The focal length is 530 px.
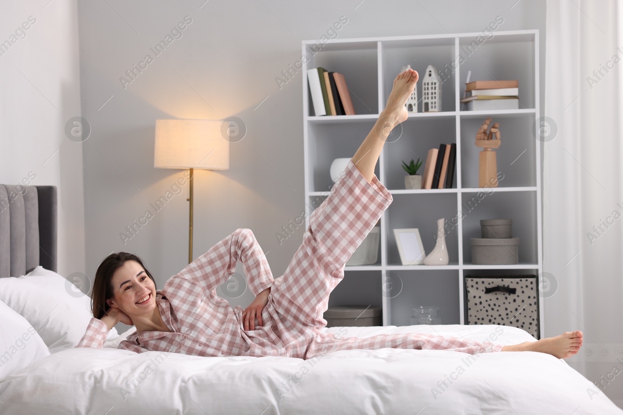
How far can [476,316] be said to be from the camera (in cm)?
258

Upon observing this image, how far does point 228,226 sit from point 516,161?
1615 millimetres

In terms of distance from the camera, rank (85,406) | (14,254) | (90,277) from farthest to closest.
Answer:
1. (90,277)
2. (14,254)
3. (85,406)

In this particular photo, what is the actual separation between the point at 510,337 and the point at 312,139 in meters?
1.51

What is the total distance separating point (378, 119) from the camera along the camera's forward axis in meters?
1.57

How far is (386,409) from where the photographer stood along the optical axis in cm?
104

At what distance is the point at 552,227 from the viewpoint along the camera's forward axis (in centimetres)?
263

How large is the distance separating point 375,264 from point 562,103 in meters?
1.24

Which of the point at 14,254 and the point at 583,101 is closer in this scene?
the point at 14,254

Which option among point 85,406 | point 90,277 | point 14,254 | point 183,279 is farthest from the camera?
point 90,277

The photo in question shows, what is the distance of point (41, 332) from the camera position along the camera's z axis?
1718mm

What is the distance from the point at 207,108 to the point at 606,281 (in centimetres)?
227

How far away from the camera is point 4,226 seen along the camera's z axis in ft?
6.48

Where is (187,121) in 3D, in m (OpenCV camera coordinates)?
(-0.63, -0.44, 2.70)

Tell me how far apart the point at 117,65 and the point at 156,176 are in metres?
0.69

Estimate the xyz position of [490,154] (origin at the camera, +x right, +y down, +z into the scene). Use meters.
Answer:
(0.89, -0.26, 2.64)

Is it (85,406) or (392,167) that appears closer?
(85,406)

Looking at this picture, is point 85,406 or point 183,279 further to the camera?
point 183,279

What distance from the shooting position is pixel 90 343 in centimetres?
144

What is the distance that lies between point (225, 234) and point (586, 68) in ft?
6.82

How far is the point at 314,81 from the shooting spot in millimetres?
2672

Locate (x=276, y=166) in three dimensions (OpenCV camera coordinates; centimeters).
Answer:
(-20, -23, 299)

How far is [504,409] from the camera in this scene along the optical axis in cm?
101
